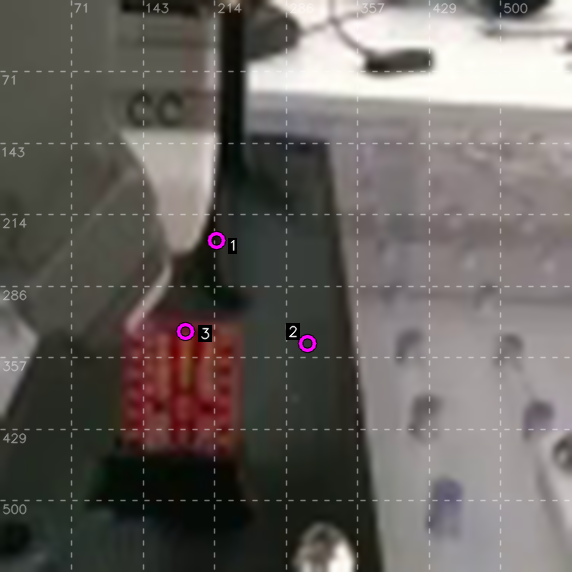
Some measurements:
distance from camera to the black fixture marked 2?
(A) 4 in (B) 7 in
(B)
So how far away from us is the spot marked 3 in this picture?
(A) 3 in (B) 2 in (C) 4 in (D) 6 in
(D)
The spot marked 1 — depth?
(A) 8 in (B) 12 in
(A)
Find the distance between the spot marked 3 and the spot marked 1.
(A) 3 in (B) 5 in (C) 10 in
(A)
